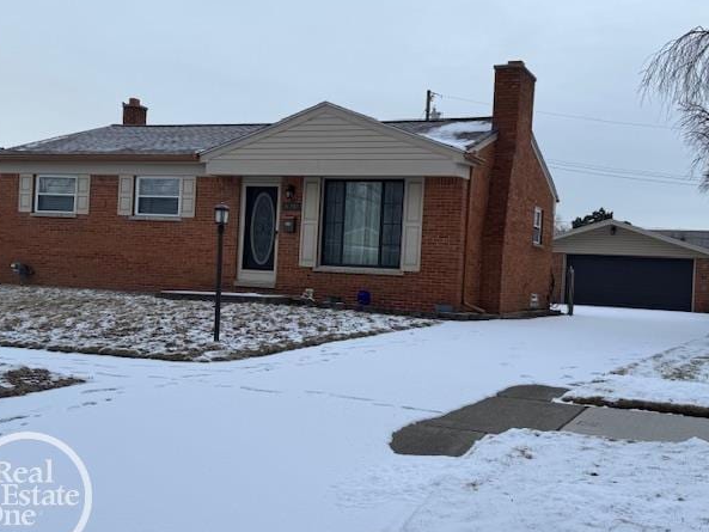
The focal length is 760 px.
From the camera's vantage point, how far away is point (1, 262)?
59.9 ft

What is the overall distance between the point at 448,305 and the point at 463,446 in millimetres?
9372

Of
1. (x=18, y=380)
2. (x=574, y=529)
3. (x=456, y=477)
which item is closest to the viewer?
(x=574, y=529)

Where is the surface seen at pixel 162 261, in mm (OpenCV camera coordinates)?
(-4288, -107, 16874)

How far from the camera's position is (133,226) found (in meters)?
17.1

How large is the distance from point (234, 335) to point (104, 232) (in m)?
8.38

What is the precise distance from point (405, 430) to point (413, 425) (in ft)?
0.63

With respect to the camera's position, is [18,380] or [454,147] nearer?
[18,380]

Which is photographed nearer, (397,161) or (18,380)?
(18,380)

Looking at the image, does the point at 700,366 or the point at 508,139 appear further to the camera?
the point at 508,139

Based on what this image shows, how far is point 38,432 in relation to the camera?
516 centimetres

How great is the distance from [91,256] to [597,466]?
14.9 m

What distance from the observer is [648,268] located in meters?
31.4

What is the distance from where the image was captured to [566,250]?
107 feet

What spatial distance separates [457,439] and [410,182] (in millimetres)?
9942

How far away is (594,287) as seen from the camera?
32083 mm

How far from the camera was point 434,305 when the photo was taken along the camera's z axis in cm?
1459

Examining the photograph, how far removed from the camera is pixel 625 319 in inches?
778

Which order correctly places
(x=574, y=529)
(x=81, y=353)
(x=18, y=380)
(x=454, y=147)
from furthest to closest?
1. (x=454, y=147)
2. (x=81, y=353)
3. (x=18, y=380)
4. (x=574, y=529)

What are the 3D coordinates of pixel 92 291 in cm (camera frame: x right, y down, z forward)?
(-569, 54, 1643)

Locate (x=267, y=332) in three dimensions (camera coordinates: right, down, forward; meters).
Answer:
(-1.23, 0.94, 10.64)

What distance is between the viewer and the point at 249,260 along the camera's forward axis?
16.4 m

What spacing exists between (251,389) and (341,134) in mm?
8970
